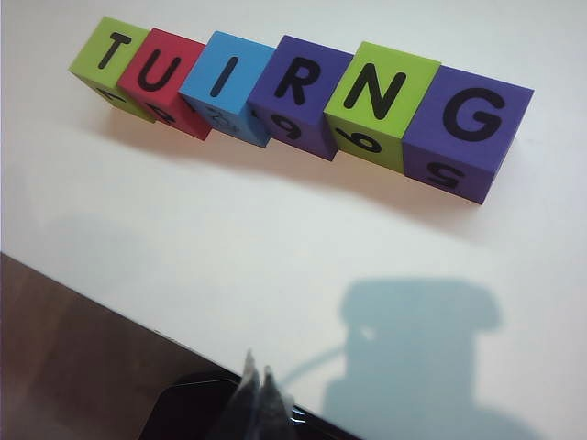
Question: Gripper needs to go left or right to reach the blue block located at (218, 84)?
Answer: left

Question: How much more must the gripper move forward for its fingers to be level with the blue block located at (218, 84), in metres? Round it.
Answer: about 0.21 m

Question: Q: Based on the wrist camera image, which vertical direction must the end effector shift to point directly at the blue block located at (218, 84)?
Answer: up

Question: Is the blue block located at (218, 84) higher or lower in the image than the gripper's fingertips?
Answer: higher

